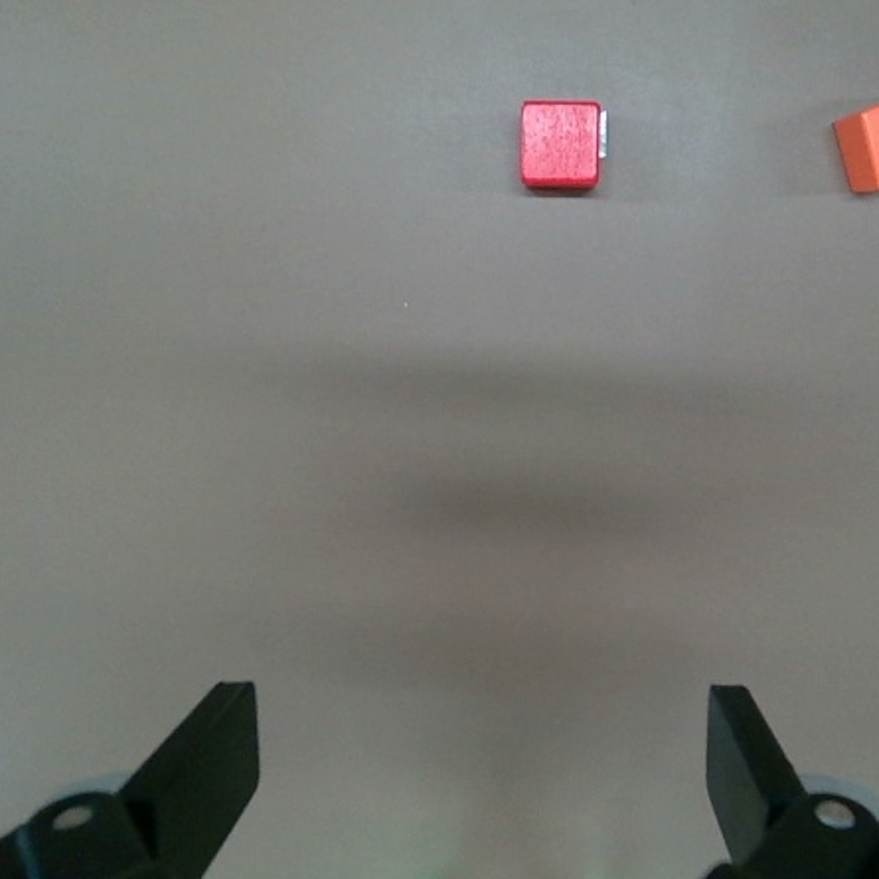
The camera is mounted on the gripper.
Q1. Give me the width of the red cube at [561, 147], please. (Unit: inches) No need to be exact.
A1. Around 2 in across.

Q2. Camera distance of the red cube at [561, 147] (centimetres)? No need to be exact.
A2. It's about 48 cm away.

